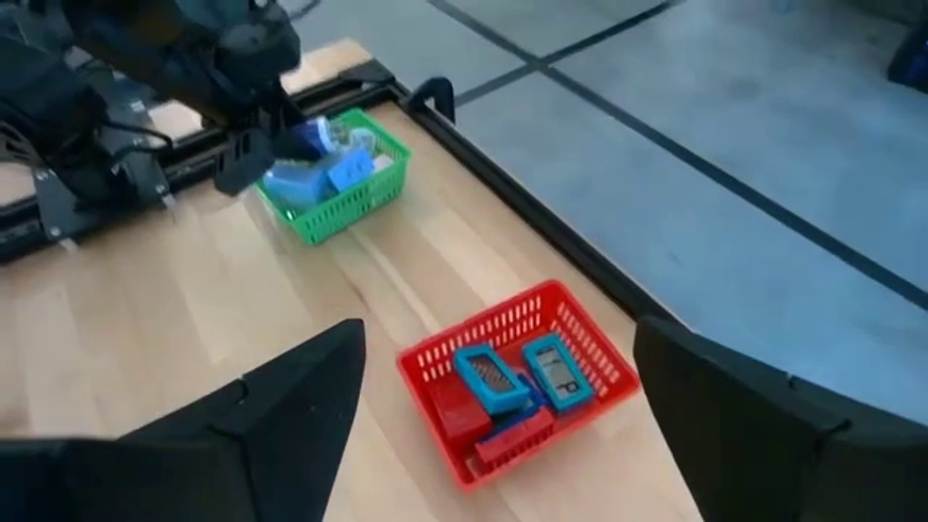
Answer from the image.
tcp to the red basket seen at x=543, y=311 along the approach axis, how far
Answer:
27.6 cm forward.
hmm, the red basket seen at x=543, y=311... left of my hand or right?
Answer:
Right, judging by the image.
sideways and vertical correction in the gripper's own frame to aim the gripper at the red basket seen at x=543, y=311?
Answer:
You'd move 6.0 cm right and 13.3 cm down.
